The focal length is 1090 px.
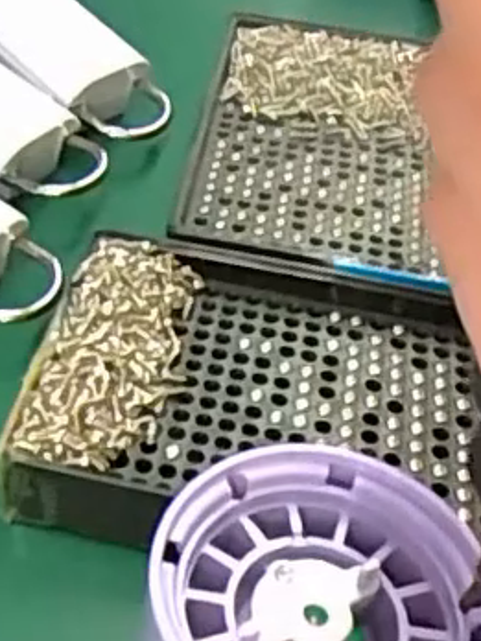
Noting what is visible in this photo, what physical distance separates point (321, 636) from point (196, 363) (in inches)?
4.08

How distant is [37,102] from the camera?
36.2cm

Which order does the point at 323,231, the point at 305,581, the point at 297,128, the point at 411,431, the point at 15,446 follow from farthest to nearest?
the point at 297,128
the point at 323,231
the point at 411,431
the point at 15,446
the point at 305,581

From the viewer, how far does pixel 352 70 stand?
0.402 m

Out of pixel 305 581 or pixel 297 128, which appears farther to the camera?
pixel 297 128

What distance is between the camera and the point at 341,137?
383mm

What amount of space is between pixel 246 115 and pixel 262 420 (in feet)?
0.462

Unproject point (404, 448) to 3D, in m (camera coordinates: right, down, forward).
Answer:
(0.041, 0.032, 0.286)

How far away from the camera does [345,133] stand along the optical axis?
0.385 meters

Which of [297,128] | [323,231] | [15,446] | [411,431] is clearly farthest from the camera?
[297,128]

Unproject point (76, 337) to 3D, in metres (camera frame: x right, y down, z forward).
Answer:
(-0.043, 0.005, 0.281)

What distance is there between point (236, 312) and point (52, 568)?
0.293ft

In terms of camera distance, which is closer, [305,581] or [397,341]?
[305,581]

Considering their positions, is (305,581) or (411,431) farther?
(411,431)

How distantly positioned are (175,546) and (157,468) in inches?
2.54

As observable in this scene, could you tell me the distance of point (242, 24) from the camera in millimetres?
413

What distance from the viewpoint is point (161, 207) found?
0.381 m

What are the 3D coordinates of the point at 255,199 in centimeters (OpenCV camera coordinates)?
(0.5, -3.9, 35.4)

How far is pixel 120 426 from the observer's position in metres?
0.273

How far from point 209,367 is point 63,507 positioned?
5.7 centimetres

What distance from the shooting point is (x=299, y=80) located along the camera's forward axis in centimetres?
39.8

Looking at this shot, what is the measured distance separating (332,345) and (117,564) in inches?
3.37

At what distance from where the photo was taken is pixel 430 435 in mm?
289
